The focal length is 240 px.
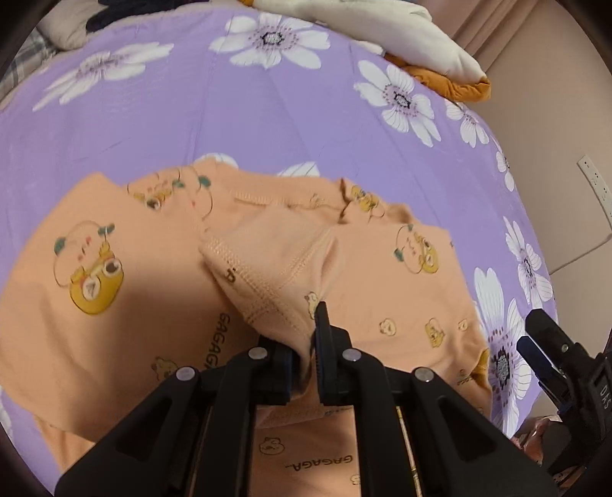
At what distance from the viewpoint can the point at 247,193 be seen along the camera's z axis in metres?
0.15

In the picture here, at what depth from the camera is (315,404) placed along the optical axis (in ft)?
0.32

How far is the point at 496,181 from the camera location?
19.76 inches

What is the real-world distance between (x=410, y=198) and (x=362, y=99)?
229 millimetres

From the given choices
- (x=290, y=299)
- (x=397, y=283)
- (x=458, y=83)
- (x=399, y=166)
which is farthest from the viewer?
(x=458, y=83)

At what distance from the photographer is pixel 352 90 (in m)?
0.34

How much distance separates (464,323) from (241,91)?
34.4cm

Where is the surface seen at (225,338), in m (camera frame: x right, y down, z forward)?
(-0.038, 0.041, 0.100)

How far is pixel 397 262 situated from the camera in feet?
0.55

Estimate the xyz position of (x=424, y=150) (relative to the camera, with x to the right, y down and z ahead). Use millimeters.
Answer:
(202, -172, 341)

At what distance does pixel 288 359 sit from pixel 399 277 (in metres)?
0.12

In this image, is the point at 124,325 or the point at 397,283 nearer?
the point at 124,325

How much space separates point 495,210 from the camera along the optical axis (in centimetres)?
38.2

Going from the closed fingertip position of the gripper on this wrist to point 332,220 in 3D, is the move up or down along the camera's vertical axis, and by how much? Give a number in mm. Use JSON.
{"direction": "up", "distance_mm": 56}

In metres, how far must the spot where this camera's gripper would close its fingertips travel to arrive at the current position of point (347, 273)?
0.04

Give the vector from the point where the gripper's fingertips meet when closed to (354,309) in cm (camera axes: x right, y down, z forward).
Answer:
(3.0, 0.3, 1.2)

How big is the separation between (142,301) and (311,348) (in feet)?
0.26

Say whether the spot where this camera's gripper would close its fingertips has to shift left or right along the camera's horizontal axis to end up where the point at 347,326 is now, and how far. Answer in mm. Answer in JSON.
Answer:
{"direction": "right", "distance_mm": 25}

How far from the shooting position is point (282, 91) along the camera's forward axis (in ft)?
0.85

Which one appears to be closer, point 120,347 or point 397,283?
point 120,347

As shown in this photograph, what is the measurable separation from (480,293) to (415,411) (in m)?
0.24

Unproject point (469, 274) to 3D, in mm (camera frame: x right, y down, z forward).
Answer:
(187, 28, 223)

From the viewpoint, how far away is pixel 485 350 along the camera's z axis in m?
0.15

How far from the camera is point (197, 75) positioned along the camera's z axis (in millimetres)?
224

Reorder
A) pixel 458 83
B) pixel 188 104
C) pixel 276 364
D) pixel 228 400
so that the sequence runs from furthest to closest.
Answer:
pixel 458 83, pixel 188 104, pixel 276 364, pixel 228 400

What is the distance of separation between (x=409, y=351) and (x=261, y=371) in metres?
0.12

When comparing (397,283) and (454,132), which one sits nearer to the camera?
(397,283)
